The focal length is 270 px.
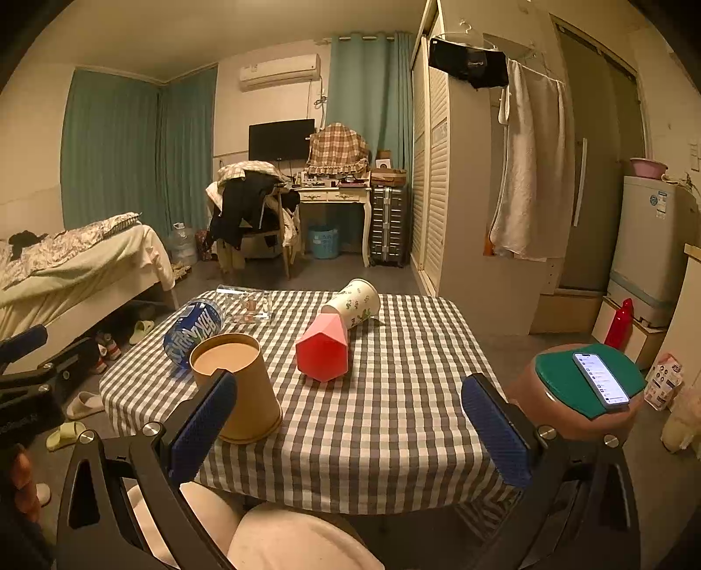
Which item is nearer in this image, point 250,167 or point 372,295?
point 372,295

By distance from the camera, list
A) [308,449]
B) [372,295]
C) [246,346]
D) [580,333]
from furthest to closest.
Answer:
1. [580,333]
2. [372,295]
3. [246,346]
4. [308,449]

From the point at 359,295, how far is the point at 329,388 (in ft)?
0.552

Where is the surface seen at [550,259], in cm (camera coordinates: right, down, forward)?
(107.1, -18.6, 114.5)

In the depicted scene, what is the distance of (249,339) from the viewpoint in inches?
10.27

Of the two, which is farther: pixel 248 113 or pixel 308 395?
pixel 248 113

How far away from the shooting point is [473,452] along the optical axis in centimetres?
21.3

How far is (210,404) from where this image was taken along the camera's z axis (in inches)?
3.17

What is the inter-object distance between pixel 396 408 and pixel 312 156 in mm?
2558

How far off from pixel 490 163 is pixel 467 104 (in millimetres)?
293

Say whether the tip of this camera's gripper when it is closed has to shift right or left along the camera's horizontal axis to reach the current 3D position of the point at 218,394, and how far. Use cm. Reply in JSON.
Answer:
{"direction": "left", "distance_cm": 5.0}

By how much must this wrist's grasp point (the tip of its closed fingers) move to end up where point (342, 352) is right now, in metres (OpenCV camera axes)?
(-0.010, 0.031, 0.181)

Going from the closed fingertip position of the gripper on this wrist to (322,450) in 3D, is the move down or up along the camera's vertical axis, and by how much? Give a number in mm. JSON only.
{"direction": "down", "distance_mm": 113}

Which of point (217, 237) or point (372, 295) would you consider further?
point (217, 237)

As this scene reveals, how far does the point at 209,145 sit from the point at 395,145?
7.146 ft

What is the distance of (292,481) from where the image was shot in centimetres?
21.5

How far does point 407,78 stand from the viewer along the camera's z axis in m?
2.006

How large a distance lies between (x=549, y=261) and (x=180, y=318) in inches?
61.28

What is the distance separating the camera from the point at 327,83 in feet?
7.107

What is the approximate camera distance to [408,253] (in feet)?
8.134

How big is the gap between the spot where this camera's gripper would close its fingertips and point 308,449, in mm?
156

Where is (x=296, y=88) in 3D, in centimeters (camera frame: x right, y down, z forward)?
(-56.9, -217.1, 219.7)

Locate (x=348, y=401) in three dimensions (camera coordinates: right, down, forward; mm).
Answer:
(-2, 122, 291)

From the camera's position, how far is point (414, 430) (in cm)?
25.0

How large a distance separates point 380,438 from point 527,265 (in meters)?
1.296

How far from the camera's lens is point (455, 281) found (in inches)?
48.60

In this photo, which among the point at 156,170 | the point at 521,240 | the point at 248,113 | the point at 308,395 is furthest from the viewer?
the point at 156,170
